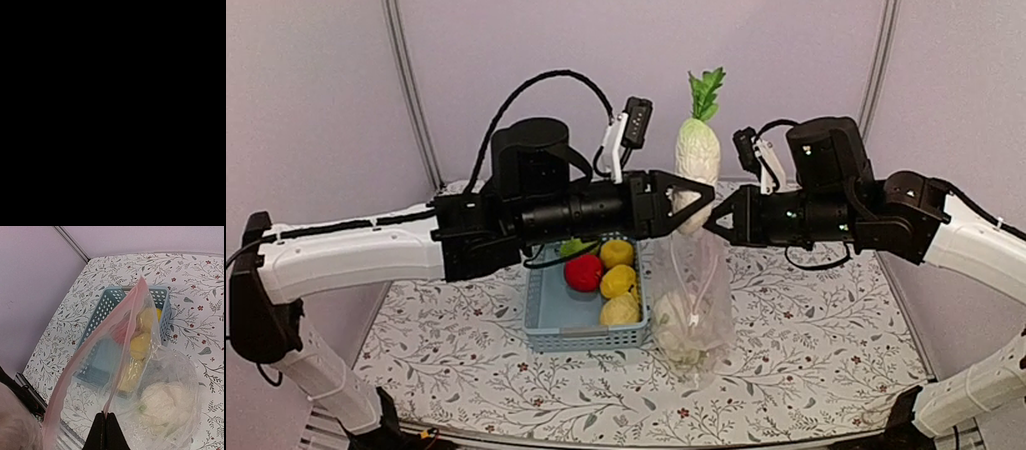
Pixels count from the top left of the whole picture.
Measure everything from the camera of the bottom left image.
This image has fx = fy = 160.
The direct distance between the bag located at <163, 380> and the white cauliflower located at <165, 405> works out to 5.2 cm.
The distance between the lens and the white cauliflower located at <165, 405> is 27.6 cm.
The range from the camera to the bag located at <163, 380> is 30.5 cm.
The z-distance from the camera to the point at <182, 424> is 26.9 cm.
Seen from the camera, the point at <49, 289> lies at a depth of 73.0 cm.
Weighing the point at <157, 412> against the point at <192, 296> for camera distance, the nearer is the point at <157, 412>.
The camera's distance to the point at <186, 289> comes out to 43.3 cm.
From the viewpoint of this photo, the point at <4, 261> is 51.7 cm away.
